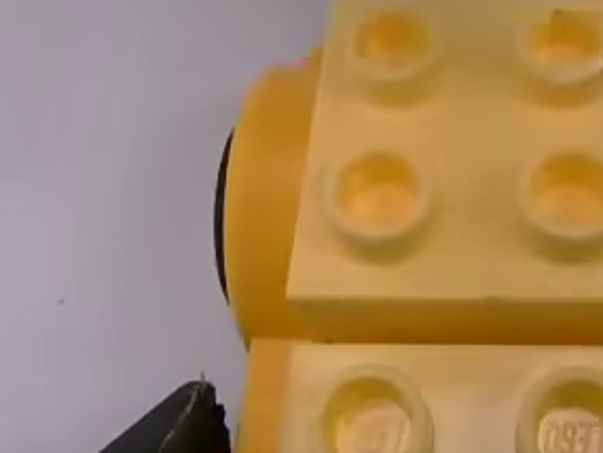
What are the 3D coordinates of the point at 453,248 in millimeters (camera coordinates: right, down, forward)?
(14, 2, 74)

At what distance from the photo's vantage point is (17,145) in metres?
0.144

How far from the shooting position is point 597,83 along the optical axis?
76 mm

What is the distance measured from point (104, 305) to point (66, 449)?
20 mm

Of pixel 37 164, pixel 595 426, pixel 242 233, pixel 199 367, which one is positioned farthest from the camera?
pixel 37 164

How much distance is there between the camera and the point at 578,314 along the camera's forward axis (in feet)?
0.232

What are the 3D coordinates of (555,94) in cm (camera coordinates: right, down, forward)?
(2.4, -1.3, 7.7)

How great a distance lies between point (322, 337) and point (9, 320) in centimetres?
6.8

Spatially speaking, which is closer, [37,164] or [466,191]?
[466,191]

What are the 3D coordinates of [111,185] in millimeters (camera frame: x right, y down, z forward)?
(-29, -7, 136)

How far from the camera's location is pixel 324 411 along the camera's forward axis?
7.1 cm

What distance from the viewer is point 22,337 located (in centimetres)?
12.8

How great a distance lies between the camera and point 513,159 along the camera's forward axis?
0.076 meters

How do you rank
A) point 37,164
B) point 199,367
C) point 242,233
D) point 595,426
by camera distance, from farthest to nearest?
point 37,164 → point 199,367 → point 242,233 → point 595,426

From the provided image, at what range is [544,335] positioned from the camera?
0.072 meters

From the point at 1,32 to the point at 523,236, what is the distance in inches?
4.57

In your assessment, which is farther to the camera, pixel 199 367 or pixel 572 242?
pixel 199 367

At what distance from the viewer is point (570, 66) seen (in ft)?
0.253

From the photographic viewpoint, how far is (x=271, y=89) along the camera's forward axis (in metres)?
0.095

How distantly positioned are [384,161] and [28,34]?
0.098m

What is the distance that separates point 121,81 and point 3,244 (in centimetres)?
3.2

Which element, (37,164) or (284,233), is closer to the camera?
(284,233)

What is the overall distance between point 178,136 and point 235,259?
5.1 cm
